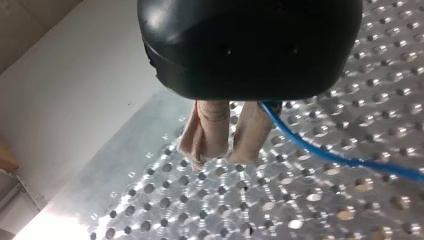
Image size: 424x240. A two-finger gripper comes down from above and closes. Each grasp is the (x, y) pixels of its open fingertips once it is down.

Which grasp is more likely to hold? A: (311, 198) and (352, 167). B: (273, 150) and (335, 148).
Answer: B

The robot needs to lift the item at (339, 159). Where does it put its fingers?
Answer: [[292, 131], [319, 177]]

